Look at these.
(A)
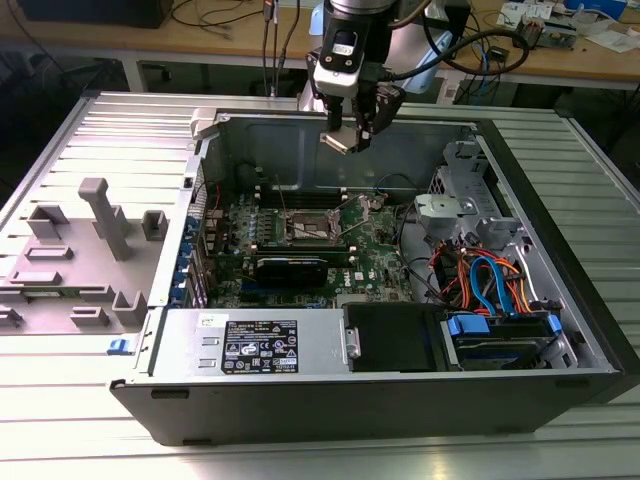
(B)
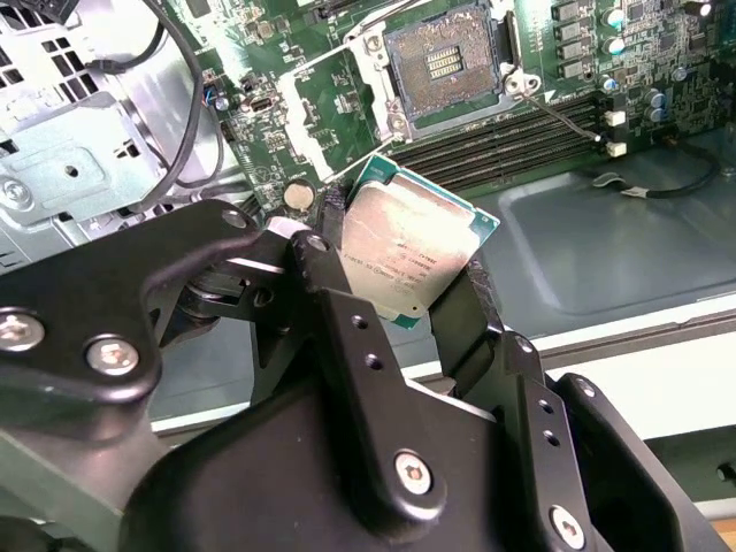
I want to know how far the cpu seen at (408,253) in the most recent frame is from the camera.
144 mm
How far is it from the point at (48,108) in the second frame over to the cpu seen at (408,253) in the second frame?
219 mm
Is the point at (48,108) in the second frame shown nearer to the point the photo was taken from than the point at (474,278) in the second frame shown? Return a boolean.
false
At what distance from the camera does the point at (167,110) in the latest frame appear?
295 mm
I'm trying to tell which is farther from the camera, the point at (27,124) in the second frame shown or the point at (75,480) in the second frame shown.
the point at (27,124) in the second frame shown
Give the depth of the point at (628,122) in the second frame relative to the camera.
279 mm
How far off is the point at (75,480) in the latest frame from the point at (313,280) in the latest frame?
56 mm
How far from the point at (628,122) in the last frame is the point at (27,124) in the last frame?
330 mm
